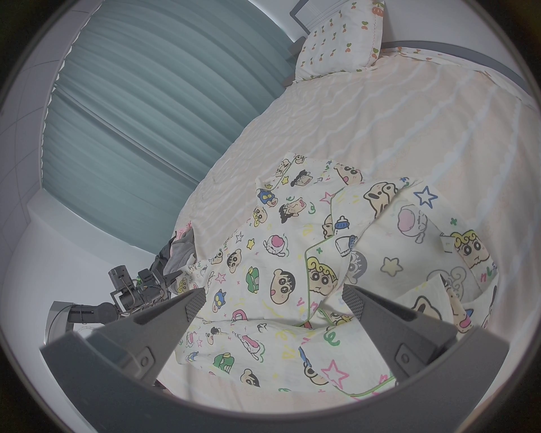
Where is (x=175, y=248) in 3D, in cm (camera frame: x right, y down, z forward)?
(-39.9, 13.2, 54.1)

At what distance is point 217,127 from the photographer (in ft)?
4.000

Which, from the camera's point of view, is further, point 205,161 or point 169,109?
point 205,161

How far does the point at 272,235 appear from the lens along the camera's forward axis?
0.270 meters

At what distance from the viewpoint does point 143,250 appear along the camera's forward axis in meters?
1.915

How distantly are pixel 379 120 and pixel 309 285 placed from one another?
30.7cm

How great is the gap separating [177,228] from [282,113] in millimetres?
1159

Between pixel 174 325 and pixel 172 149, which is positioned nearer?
pixel 174 325

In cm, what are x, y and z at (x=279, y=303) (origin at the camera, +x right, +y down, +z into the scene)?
(1.3, 11.9, 18.3)

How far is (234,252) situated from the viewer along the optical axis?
1.096ft

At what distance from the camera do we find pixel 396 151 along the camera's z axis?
0.163 metres

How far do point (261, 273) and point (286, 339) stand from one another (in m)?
0.116

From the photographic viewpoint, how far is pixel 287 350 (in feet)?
0.463

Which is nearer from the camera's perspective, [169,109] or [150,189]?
[169,109]

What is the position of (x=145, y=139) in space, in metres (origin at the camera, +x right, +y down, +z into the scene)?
(-1.230, -0.763, 1.059)

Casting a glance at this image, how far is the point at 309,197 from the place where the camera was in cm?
25.0

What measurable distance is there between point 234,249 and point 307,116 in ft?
1.493

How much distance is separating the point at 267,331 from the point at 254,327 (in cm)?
2.4

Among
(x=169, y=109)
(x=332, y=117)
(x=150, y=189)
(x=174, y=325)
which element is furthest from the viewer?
(x=150, y=189)

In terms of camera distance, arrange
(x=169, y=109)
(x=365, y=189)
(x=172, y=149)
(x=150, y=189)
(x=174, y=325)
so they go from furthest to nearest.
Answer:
1. (x=150, y=189)
2. (x=172, y=149)
3. (x=169, y=109)
4. (x=365, y=189)
5. (x=174, y=325)

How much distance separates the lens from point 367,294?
0.065m

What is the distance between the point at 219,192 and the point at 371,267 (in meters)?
0.648

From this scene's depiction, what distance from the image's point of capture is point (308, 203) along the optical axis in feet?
0.798
